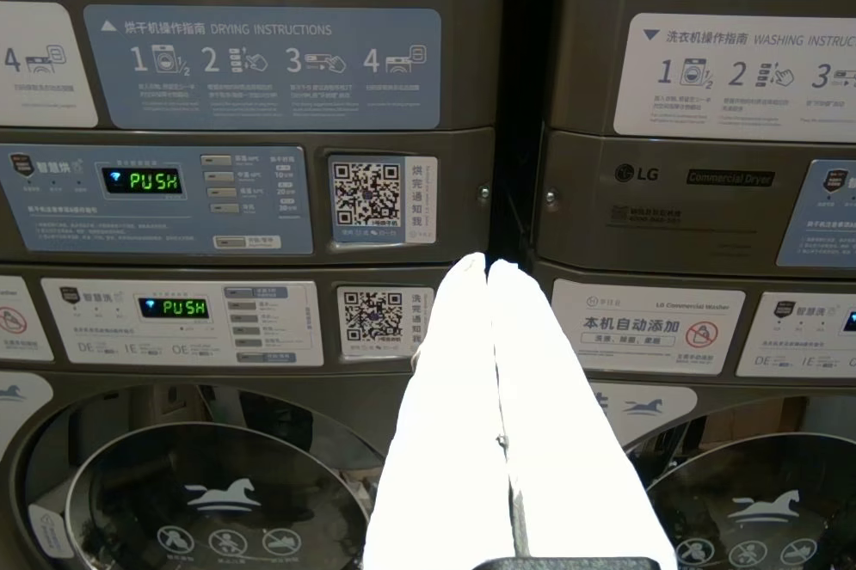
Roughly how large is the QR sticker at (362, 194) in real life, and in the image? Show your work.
True size ≈ 6.3 cm
Endpoints: (334, 194), (401, 194)
Size in the image = 401 - 334 = 67 px
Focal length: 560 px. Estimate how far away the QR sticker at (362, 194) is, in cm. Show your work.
Depth = focal length · true size / size in the image = 560 · 6.3 / 67 = 52.7 cm
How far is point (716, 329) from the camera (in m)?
0.588
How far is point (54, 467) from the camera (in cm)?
75.3
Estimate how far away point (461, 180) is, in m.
0.538
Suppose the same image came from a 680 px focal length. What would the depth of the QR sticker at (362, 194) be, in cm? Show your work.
Depth = focal length · true size / size in the image = 680 · 6.3 / 67 = 63.9 cm
